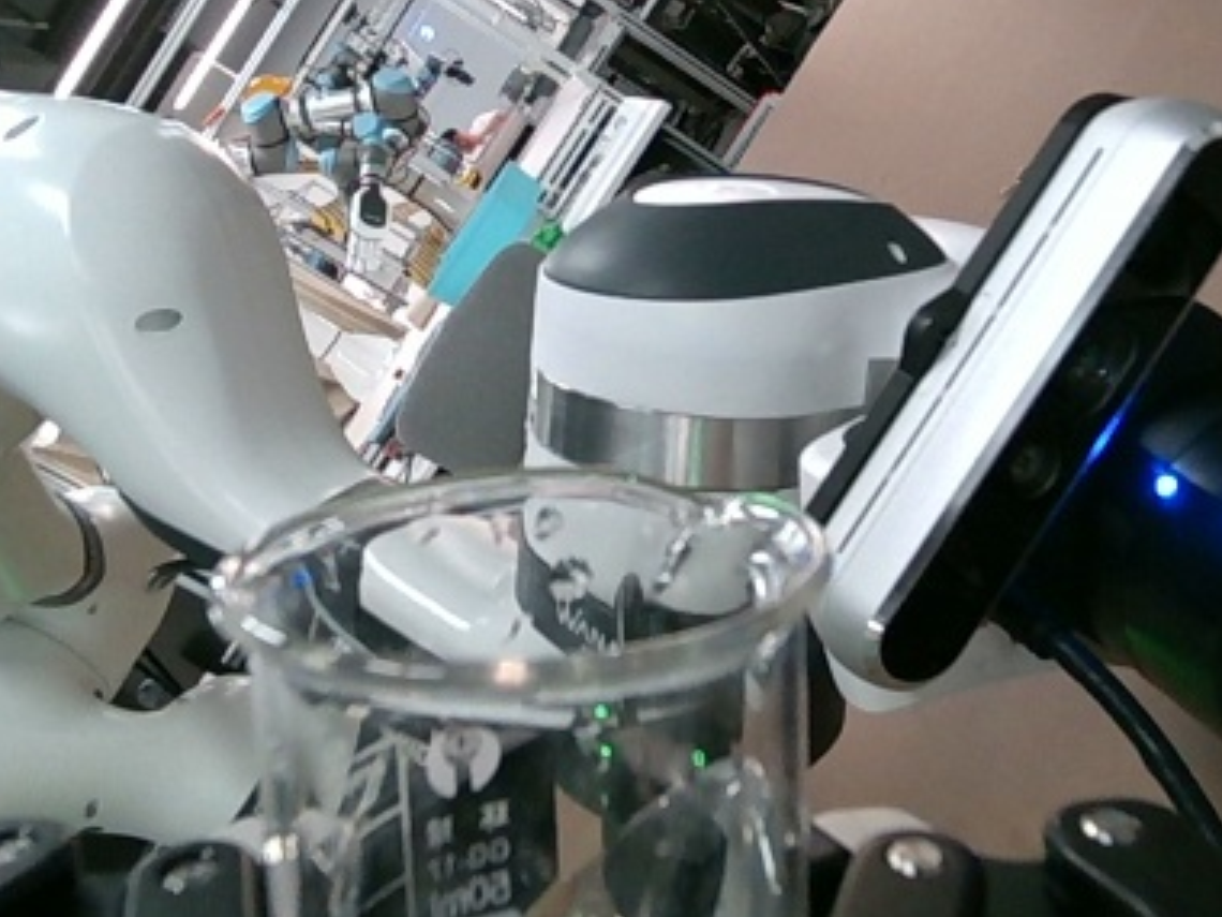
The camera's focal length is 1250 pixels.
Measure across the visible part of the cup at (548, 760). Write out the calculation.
Actual size ≈ 4.7 cm
Endpoints: (265, 760), (802, 760)
Size in pixels = 802 - 265 = 537 px
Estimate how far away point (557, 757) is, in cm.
9.6
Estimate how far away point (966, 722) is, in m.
0.512
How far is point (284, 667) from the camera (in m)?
0.099
